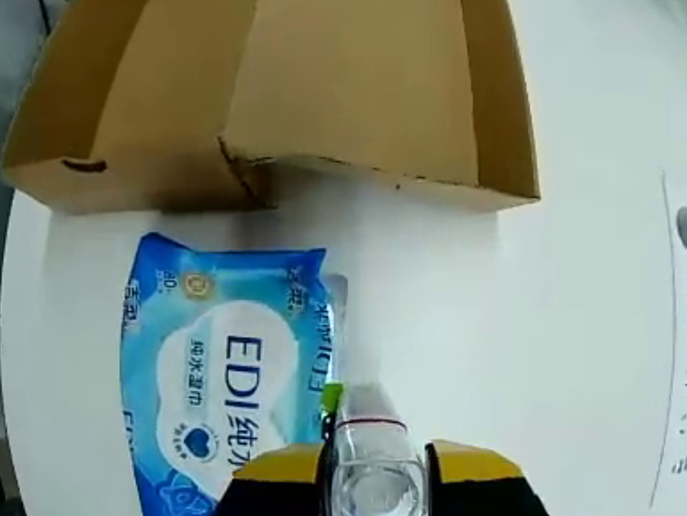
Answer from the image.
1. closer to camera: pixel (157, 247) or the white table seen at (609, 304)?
pixel (157, 247)
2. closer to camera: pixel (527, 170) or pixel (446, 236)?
pixel (527, 170)
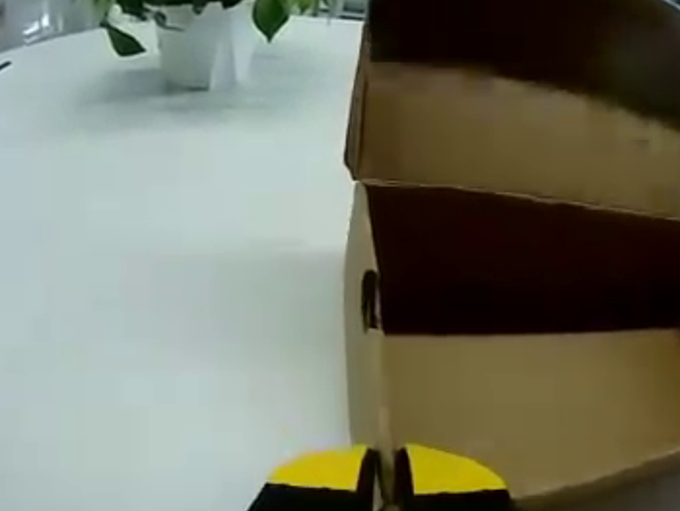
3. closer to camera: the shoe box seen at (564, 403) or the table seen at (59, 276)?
shoe box
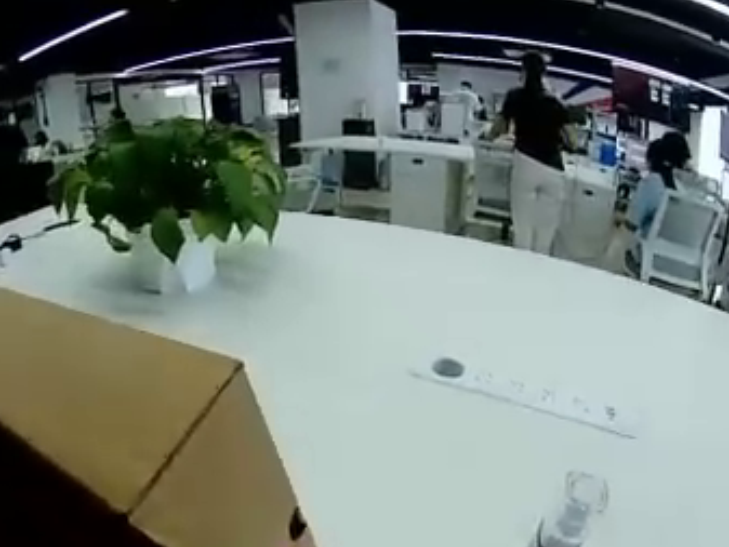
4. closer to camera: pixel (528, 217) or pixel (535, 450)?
pixel (535, 450)
